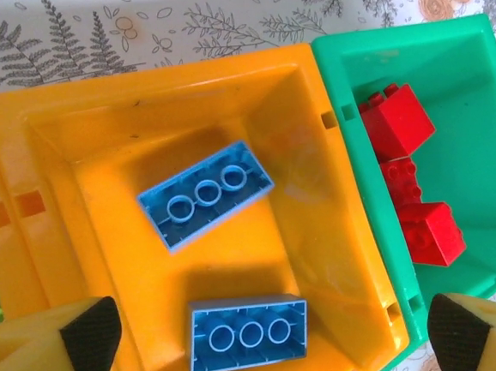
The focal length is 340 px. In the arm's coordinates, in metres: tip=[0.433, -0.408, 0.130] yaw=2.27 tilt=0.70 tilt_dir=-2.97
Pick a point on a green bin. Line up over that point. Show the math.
Green bin: at (495, 154)
Going straight down, the gripper lands at: (199, 274)
Error right in the image ~ 0.166 m
Error up in the image ~ 0.068 m
Image right, in the arm's axes = (cos(yaw), sin(yaw)) = (cos(2.27), sin(2.27)) = (-0.644, 0.765)
Image up, in the arm's axes = (-sin(yaw), cos(yaw)) = (-0.765, -0.644)
Move = error right * image right + error up * image up = 0.166 * (-0.644, 0.765) + 0.068 * (-0.765, -0.644) = (-0.159, 0.083) m
New position = tip + move = (0.433, -0.408) + (-0.159, 0.083) = (0.274, -0.325) m
Length of the move = sqrt((-0.159)**2 + 0.083**2) = 0.179 m
Lined up before the move (within 0.02 m)? 0.179 >= 0.02, so no
